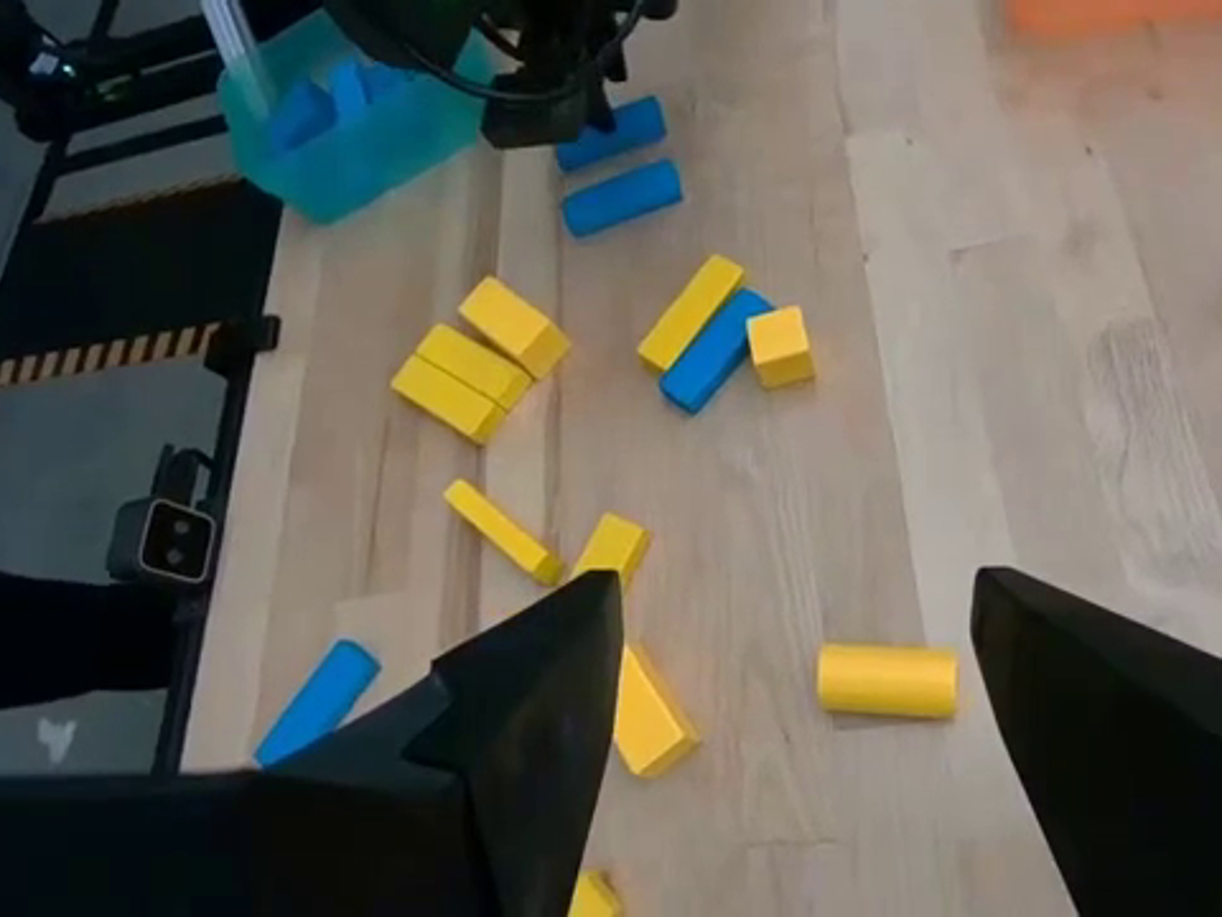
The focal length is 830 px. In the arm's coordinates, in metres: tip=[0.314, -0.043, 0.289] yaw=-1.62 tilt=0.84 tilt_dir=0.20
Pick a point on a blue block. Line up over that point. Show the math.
Blue block: at (711, 355)
Going straight down, the gripper lands at: (918, 779)
Gap right in the picture ≈ -0.090 m
Gap up in the picture ≈ 0.220 m
Picture right, in the arm's axes = (cos(yaw), sin(yaw)) = (cos(-1.62), sin(-1.62)) = (-0.049, -0.999)
Picture up, in the arm's axes = (-sin(yaw), cos(yaw)) = (0.999, -0.049)
Move = gap right × picture right + gap up × picture up = -0.090 × (-0.049, -0.999) + 0.220 × (0.999, -0.049) = (0.224, 0.079) m
Goal = tip + move = (0.314, -0.043) + (0.224, 0.079) = (0.538, 0.036) m
Distance to move = √(0.224² + 0.079²) = 0.238 m
Lined up before moving (within 0.02 m)? 0.238 ≥ 0.02, so no
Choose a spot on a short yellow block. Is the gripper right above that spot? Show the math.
Short yellow block: at (497, 309)
Going straight down, the gripper lands at: (918, 779)
Gap right in the picture ≈ -0.218 m
Gap up in the picture ≈ 0.262 m
Picture right, in the arm's axes = (cos(yaw), sin(yaw)) = (cos(-1.62), sin(-1.62)) = (-0.049, -0.999)
Picture up, in the arm's axes = (-sin(yaw), cos(yaw)) = (0.999, -0.049)
Move = gap right × picture right + gap up × picture up = -0.218 × (-0.049, -0.999) + 0.262 × (0.999, -0.049) = (0.272, 0.205) m
Goal = tip + move = (0.314, -0.043) + (0.272, 0.205) = (0.586, 0.162) m
Distance to move = √(0.272² + 0.205²) = 0.341 m
Lined up (within 0.02 m)? 0.341 ≥ 0.02, so no
